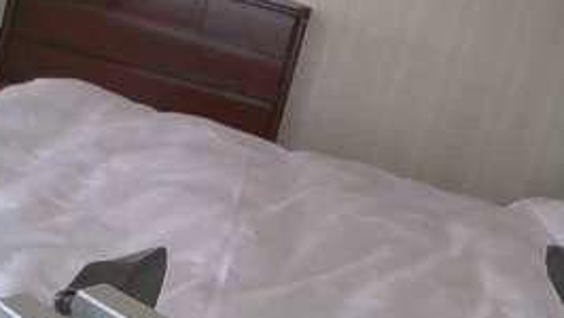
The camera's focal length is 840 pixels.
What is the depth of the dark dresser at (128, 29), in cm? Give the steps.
Physical size ≈ 110.7 cm
Edges: (9, 3), (292, 65)
Apparent size = √((292 − 9)² + (65 − 3)²) = 290 px
Distance = focal length × physical size ÷ apparent size = 840 × 110.7 ÷ 290 = 320.6 cm
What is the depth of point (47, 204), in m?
1.03
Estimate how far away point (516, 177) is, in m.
3.82
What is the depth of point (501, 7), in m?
3.74
